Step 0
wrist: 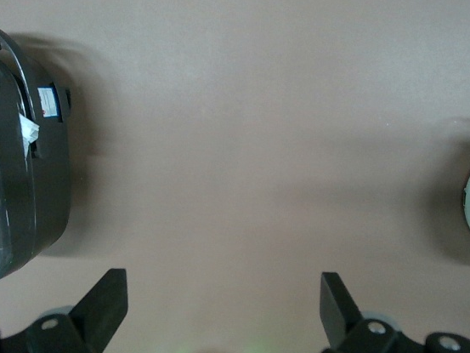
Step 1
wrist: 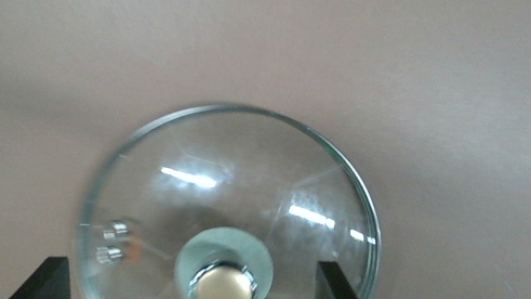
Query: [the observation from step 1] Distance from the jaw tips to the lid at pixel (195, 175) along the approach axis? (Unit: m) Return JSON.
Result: {"value_m": 0.168}
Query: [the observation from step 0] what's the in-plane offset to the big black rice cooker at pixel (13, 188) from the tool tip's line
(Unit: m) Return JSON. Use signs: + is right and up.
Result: {"right_m": -0.309, "up_m": 0.005}
